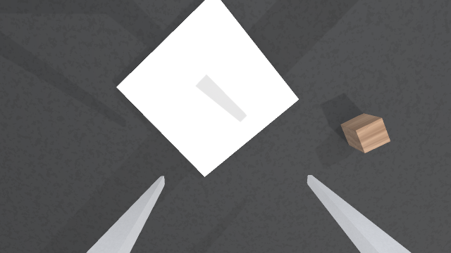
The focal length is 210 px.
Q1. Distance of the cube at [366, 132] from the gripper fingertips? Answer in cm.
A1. That's about 10.7 cm.

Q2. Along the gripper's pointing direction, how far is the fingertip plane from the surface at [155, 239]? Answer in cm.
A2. 3.9 cm from the fingertips.

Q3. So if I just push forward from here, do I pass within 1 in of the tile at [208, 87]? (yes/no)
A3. no

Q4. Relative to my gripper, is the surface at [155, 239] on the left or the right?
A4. For the surface at [155, 239], it's left.

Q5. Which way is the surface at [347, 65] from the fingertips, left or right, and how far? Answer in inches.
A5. Something like 3.6 in right.

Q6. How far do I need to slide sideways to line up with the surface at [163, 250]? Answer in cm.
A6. About 6.9 cm left.

